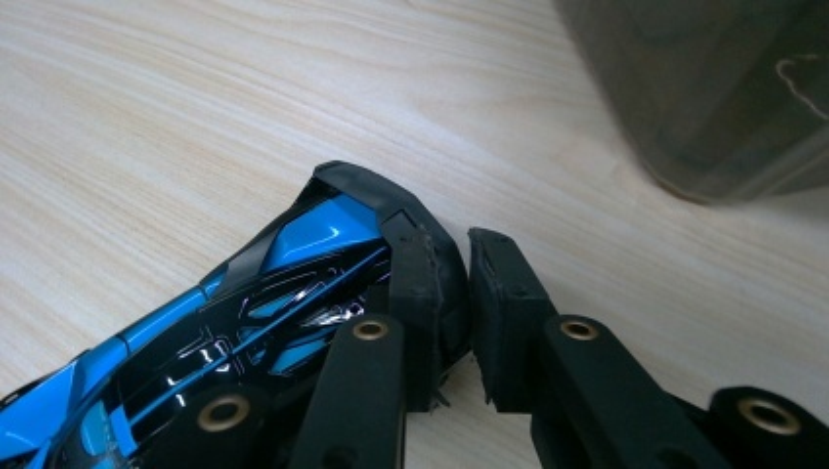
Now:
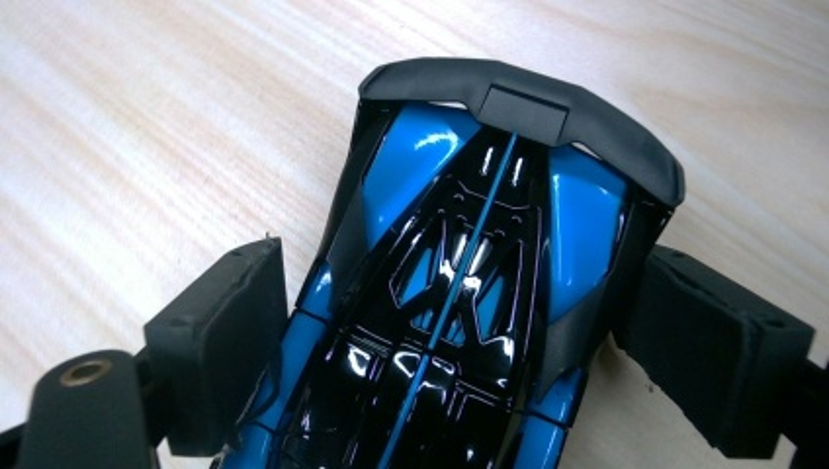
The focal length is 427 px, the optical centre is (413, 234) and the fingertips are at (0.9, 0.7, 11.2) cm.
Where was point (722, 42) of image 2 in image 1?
[477, 66]
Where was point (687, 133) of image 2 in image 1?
[457, 125]
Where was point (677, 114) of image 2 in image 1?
[450, 113]
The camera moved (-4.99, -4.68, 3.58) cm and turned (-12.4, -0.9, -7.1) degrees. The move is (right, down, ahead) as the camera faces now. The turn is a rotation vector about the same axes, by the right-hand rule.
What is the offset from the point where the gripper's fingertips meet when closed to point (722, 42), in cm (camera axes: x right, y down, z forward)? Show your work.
Same point in image 1: (477, 66)
Lens distortion: small
Without the rotation = (477, 66) rotated by (12.4, 0.9, 7.1) degrees = (521, -42)
Shift in x = 521 - 722 = -201 px
Pixels from centre = 521 - 413 = 108 px
Depth = (focal length * move right - pixels from centre * move ahead) / shift = (427 * (-4.99) - 108 * 3.58) / (-201) = (-2130.73 - 386.64) / (-201) = -2517.37 / (-201) = 12.5 cm
Right of the camera ~ 9.2 cm
Down from the camera ~ -5.7 cm
From the fingertips = (right, down, depth) - fingertips = (9.2, -5.7, 12.5) - (0.9, 0.7, 11.2) = (8.3, -6.4, 1.3) cm
Between the fingers? no
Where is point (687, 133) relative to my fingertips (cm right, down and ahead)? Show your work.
Same point in image 1: (457, 125)
Lens distortion: small
Without the rotation = (457, 125) rotated by (12.4, 0.9, 7.1) degrees = (488, 26)
Shift in x = 488 - 687 = -199 px
Pixels from centre = 488 - 413 = 75 px
Depth = (focal length * move right - pixels from centre * move ahead) / shift = (427 * (-4.99) - 75 * 3.58) / (-199) = (-2130.73 - 268.5) / (-199) = -2399.23 / (-199) = 12.1 cm
Right of the camera = (x - centre x) * depth / focal length = (687 - 413) * 12.1 / 427 = 7.8 cm
Down from the camera = (y - centre y) * depth / focal length = (133 - 234) * 12.1 / 427 = -2.9 cm
From the fingertips = (right, down, depth) - fingertips = (7.8, -2.9, 12.1) - (0.9, 0.7, 11.2) = (6.9, -3.6, 0.9) cm
Between the fingers? no
